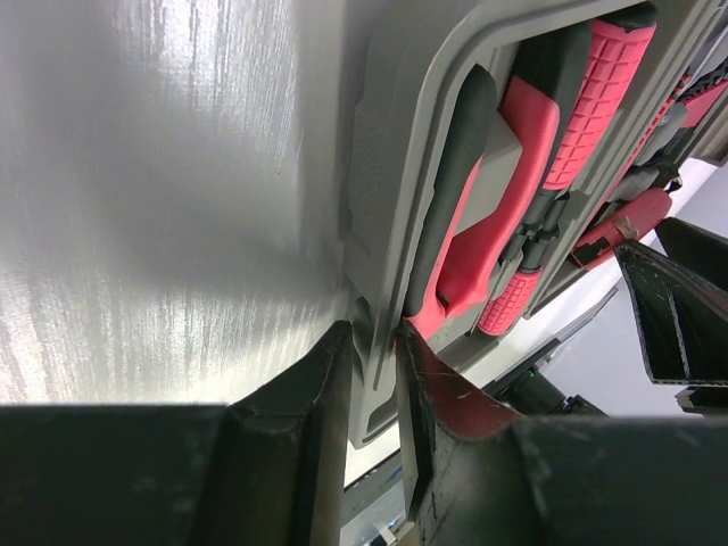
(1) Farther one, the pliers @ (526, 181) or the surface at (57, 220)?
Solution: The pliers @ (526, 181).
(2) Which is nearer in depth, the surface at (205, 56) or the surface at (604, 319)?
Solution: The surface at (205, 56).
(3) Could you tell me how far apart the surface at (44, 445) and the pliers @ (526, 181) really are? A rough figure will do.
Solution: Around 12 centimetres.
